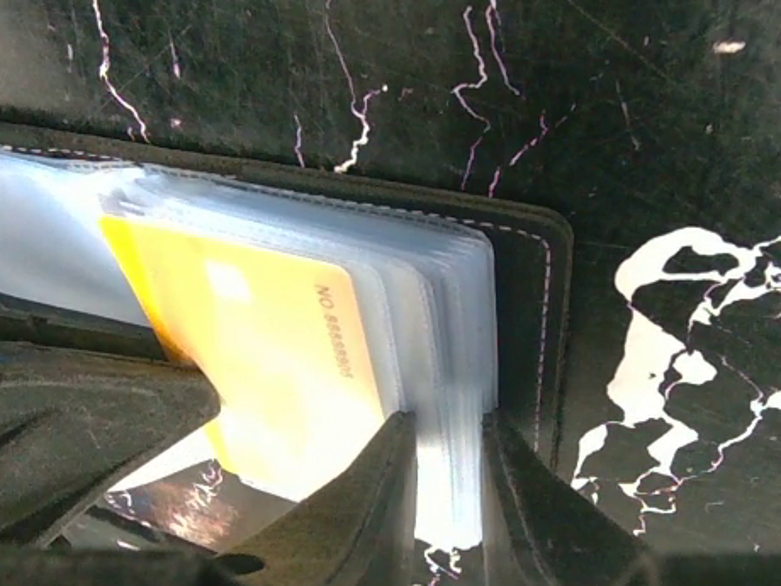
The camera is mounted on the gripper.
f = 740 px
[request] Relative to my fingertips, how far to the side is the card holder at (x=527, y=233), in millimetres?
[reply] 19 millimetres to the right
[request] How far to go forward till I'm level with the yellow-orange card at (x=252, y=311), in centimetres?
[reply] 1.0 centimetres
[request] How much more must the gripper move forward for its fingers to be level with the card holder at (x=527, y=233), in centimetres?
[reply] 0.6 centimetres
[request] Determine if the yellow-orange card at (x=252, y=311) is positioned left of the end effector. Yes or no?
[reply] yes
